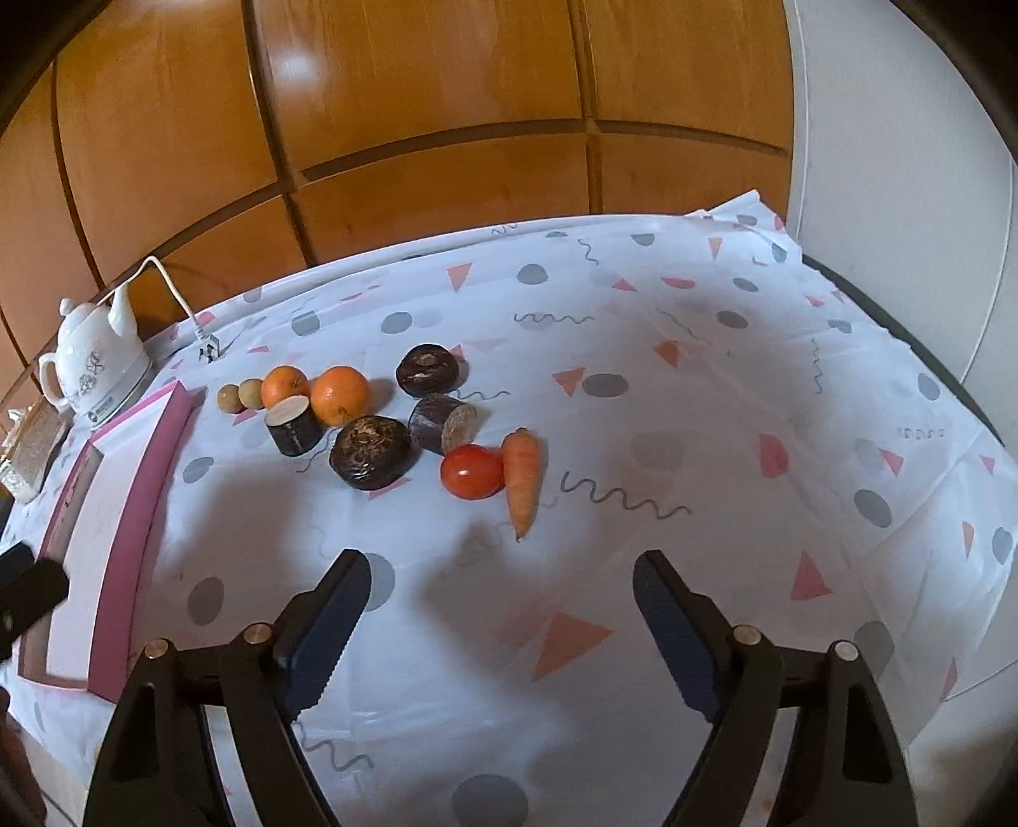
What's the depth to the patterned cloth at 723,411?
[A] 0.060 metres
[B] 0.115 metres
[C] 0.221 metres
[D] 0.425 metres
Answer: C
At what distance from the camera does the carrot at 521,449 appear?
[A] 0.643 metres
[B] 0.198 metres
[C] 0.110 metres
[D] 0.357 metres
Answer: B
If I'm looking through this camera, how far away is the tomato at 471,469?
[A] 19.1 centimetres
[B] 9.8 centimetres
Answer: A
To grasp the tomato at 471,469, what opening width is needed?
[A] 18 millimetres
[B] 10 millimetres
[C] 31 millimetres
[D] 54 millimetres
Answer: C
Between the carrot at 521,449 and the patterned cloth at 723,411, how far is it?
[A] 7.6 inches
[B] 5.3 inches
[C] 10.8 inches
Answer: B
